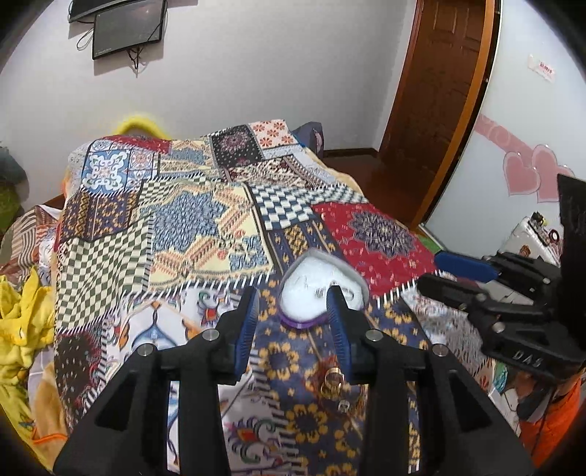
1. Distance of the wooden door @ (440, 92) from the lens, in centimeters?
Roughly 122.3 centimeters from the viewpoint.
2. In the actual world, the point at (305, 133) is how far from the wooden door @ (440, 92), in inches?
46.5 inches or so.
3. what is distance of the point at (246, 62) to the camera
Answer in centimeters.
About 102.9 centimeters from the camera.
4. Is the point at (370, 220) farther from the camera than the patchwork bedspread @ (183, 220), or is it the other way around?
The point at (370, 220), it's more distant.
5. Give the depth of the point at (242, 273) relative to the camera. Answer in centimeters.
Somewhere near 27.8 centimeters.
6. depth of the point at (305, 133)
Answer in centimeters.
Looks like 138.9 centimeters.
